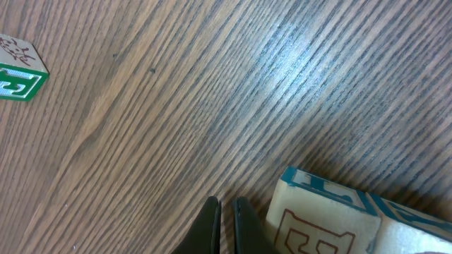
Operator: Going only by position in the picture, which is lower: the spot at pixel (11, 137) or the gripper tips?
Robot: the gripper tips
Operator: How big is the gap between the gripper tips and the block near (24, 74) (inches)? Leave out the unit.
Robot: 6.1
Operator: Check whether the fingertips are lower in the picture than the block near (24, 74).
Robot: yes
